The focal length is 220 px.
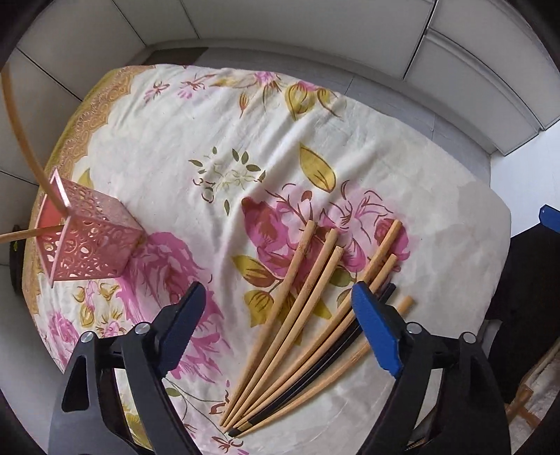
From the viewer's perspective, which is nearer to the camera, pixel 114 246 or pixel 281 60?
pixel 114 246

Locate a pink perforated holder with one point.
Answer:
(87, 238)

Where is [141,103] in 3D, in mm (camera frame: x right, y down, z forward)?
(-202, -183, 227)

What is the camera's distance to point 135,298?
190 mm

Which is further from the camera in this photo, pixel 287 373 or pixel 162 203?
pixel 162 203

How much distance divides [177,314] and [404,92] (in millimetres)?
761

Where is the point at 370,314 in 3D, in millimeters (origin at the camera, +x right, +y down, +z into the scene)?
(42, 40, 91)

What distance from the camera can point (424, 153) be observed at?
0.569 feet

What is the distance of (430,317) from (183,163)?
0.29m

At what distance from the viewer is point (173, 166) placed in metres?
0.20

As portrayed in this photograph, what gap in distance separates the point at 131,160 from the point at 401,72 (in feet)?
2.14

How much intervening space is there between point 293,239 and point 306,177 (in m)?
0.06

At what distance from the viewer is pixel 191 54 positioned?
644 millimetres

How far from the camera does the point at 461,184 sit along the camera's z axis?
0.536 ft

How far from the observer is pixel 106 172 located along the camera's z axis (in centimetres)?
21.7

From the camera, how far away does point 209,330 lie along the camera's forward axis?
0.18 metres

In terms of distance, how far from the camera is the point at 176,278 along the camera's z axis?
187 millimetres
